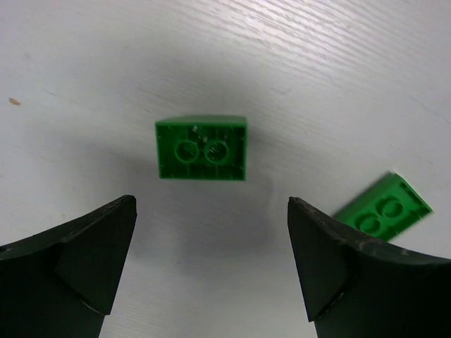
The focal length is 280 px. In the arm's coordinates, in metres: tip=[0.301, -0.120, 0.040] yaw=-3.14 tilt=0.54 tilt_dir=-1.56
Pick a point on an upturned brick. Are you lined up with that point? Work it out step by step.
Upturned brick: at (203, 148)
Spot straight below the gripper: (212, 181)
Error right in the image ≈ -0.004 m
Error up in the image ≈ 0.028 m
Image right, in the arm's axes = (cos(yaw), sin(yaw)) = (cos(-3.14), sin(-3.14)) = (-1.000, -0.002)
Image up, in the arm's axes = (-sin(yaw), cos(yaw)) = (0.002, -1.000)
Move = error right × image right + error up × image up = -0.004 × (-1.000, -0.002) + 0.028 × (0.002, -1.000) = (0.004, -0.028) m
Goal = tip + move = (0.301, -0.120) + (0.004, -0.028) = (0.305, -0.148) m
Length of the move = √(0.004² + (-0.028)²) = 0.028 m
Lined up (within 0.02 m)? 0.028 ≥ 0.02, so no
